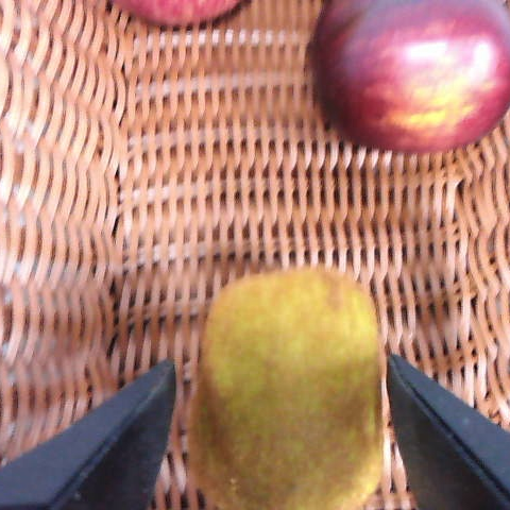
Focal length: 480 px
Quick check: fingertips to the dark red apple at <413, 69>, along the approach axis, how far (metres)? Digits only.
0.046
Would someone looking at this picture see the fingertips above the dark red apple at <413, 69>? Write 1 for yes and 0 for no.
0
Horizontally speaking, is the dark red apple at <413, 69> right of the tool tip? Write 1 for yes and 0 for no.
1
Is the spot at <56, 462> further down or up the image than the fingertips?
down
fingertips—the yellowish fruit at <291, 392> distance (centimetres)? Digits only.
0.7
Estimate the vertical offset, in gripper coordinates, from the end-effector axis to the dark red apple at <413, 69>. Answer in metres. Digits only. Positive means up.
0.072
